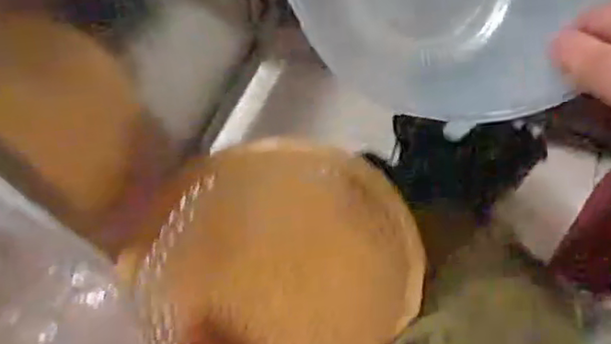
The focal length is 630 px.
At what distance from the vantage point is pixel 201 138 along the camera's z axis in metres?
0.780

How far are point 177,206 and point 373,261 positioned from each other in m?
0.237

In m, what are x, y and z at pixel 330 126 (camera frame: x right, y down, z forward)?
(0.031, -0.054, 0.747)

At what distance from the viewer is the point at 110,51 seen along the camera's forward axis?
626 millimetres

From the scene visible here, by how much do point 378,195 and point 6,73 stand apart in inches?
16.00

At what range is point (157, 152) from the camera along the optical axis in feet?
2.324

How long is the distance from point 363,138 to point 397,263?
15.4 centimetres

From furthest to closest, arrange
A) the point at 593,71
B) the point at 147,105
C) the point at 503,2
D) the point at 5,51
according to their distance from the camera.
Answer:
the point at 147,105 > the point at 5,51 > the point at 503,2 > the point at 593,71

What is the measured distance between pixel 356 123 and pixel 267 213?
0.149 meters

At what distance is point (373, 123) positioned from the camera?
29.06 inches

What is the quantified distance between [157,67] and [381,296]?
0.358 m

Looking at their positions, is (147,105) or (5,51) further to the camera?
(147,105)

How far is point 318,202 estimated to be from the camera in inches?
29.16

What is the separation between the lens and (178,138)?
743 millimetres

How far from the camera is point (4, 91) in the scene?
1.651 ft

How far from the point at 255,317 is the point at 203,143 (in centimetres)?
22.6

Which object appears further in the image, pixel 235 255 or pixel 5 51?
pixel 235 255

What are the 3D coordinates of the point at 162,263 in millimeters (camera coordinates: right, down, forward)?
(-159, 103, 709)

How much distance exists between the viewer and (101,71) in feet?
2.036

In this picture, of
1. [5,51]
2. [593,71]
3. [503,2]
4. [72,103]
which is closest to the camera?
[593,71]

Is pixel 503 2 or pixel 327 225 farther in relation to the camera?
pixel 327 225

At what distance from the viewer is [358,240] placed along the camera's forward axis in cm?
73.9

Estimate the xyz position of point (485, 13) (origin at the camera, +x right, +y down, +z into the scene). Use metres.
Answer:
(0.103, -0.091, 0.357)
